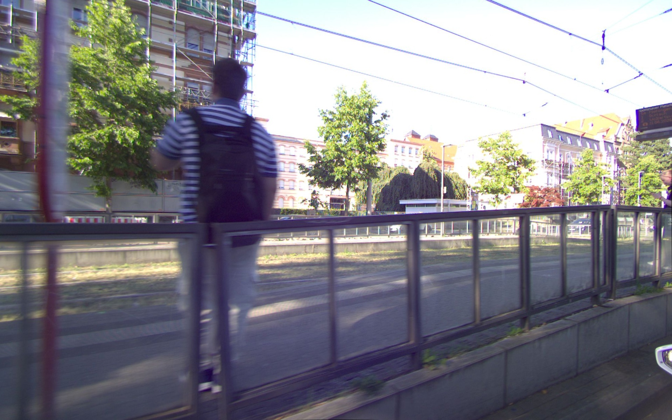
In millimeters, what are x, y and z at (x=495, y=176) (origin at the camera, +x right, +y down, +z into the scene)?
(16128, -3592, 35489)

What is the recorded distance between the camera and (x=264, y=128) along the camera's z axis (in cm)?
182

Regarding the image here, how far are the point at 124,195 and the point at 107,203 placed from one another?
211 cm

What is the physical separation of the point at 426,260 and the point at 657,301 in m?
5.85

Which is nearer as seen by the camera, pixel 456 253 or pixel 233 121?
pixel 233 121

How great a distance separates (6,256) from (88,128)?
1170 cm

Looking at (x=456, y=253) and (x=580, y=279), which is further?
(x=456, y=253)

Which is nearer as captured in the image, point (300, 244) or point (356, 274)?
point (300, 244)

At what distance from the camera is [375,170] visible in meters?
27.2

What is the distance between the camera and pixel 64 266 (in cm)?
785

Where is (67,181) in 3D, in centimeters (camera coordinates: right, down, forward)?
(-1556, -169, 1976)

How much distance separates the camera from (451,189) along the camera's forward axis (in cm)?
4975

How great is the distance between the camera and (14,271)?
7.02 m

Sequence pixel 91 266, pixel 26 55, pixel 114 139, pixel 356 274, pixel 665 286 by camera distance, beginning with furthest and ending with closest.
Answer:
1. pixel 114 139
2. pixel 91 266
3. pixel 356 274
4. pixel 665 286
5. pixel 26 55

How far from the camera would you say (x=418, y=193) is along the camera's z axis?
54.8 meters

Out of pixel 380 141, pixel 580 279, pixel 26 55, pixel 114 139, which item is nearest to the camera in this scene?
pixel 26 55

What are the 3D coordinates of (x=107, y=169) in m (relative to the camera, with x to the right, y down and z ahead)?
(-12.46, -2.26, 18.60)

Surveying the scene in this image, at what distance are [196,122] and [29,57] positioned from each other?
63 cm

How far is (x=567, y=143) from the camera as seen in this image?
2698 inches

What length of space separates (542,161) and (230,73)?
7272 cm

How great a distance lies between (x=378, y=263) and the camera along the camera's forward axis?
9.05m

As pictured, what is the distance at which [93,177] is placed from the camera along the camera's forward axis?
2039cm

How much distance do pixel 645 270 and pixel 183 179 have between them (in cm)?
523
